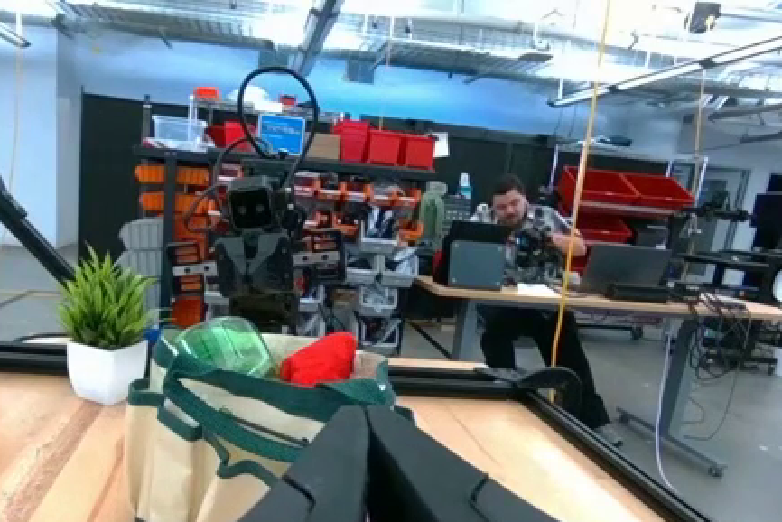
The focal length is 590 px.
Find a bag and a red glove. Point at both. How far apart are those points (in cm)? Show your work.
Bag: pixel (223, 425), depth: about 35.3 cm
Red glove: pixel (320, 363), depth: about 41.6 cm
Difference in the image plane: about 6.9 cm
Depth difference = 41.6 - 35.3 = 6.3 cm
Straight-line distance = sqrt(difference in the image plane^2 + depth difference^2) = sqrt(6.9^2 + 6.3^2) = 9.3 cm
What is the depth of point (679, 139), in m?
5.31
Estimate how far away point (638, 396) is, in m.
3.42
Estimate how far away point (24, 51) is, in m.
5.12
